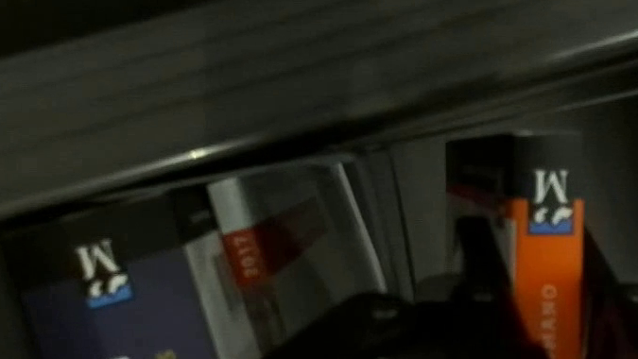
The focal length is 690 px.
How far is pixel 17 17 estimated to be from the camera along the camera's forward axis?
0.188 meters

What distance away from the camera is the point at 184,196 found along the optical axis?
0.475 feet

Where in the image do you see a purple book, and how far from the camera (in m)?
(122,309), 0.140 m

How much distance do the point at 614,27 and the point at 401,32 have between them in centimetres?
3.9

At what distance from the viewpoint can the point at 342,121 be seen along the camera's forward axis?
0.409 ft

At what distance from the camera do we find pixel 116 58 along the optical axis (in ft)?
0.408

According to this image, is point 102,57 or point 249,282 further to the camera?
point 249,282

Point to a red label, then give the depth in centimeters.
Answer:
(250, 251), 16.9 centimeters

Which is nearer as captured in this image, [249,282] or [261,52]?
[261,52]

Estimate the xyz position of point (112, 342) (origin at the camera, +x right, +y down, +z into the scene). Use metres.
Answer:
(-0.039, 0.032, 0.140)

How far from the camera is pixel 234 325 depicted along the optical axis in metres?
0.148

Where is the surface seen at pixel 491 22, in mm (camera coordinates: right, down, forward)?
(31, -28, 122)

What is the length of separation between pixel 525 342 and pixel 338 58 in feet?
0.189

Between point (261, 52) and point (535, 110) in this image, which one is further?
point (535, 110)

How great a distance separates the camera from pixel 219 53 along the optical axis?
124mm

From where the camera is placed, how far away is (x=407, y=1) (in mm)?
122

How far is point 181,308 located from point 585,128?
0.396 meters

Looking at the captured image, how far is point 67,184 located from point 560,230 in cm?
9.5

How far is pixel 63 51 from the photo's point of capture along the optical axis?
0.409ft
